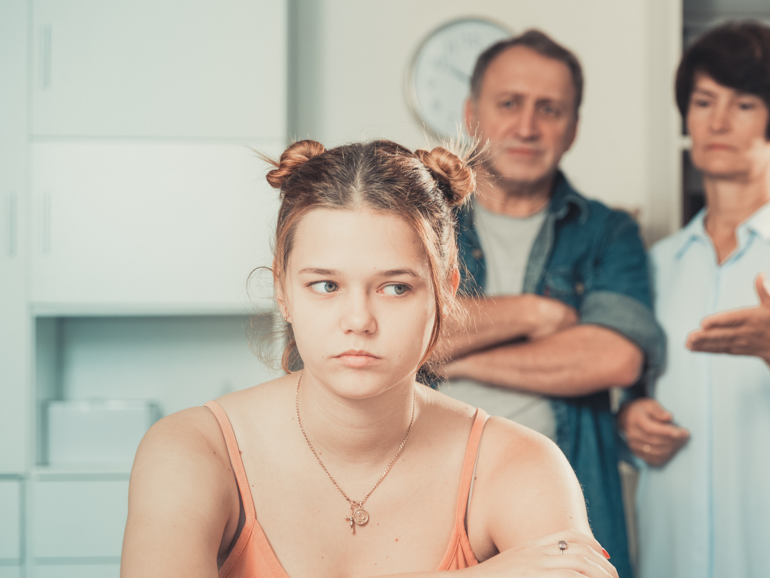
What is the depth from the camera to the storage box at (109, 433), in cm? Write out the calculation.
Opposite edges: (46, 418), (159, 418)
Real span parallel to the image plane ≈ 32.2 cm
Apparent span = 159 - 46 = 113 px
Focal length ≈ 780 px
Distance = focal length · real span / apparent span = 780 · 32.2 / 113 = 222.3 cm
